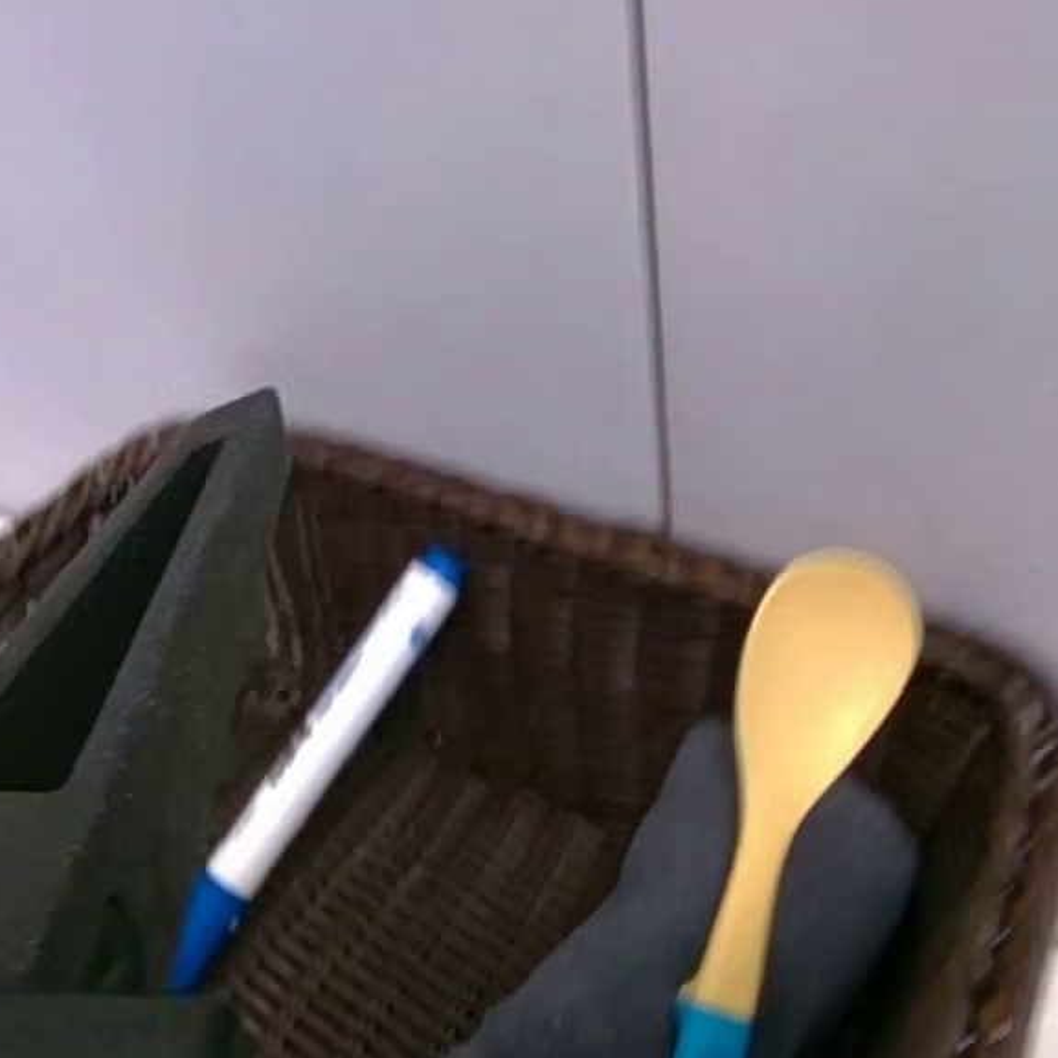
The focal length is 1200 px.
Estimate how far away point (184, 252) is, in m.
0.37
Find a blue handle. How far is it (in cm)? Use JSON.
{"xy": [709, 1046], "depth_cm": 25.1}
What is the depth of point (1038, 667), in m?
0.28
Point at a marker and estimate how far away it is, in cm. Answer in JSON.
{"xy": [382, 656], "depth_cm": 33.8}
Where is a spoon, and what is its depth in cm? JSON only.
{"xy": [831, 638], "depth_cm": 29.1}
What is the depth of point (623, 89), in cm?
25.3
